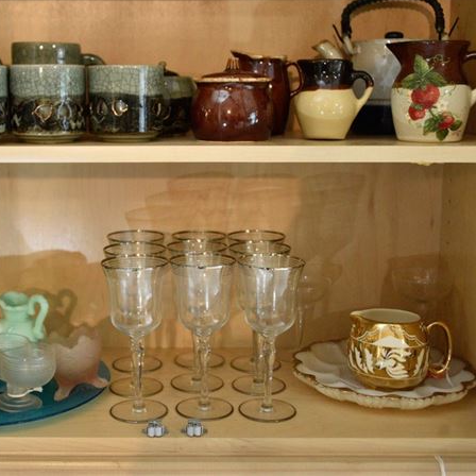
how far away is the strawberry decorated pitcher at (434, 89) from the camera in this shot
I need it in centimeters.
Approximately 164.1 centimeters.
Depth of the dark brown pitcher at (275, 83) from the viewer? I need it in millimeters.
Approximately 1770 millimeters.
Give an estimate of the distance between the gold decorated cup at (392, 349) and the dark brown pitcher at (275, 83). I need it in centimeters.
Approximately 41.0 centimeters.
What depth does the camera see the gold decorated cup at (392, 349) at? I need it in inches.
Approximately 67.8 inches.
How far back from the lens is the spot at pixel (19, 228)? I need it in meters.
Approximately 1.955 meters.
